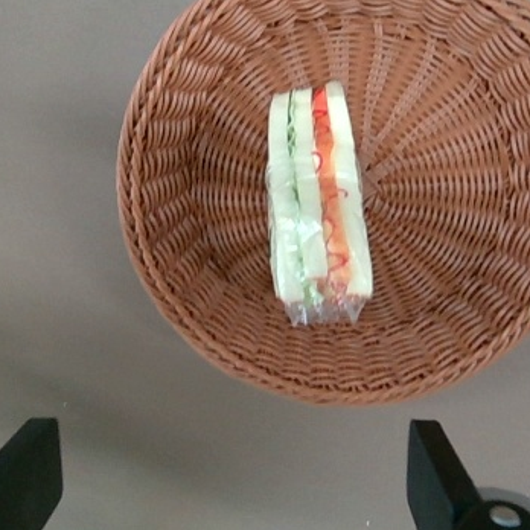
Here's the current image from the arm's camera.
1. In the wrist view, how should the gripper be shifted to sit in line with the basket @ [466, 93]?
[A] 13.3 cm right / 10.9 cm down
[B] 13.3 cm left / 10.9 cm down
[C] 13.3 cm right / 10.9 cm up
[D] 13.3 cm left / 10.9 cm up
[C] 13.3 cm right / 10.9 cm up
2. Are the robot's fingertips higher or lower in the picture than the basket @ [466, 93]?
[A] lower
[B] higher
[A] lower
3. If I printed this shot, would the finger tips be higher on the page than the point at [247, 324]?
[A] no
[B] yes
[A] no
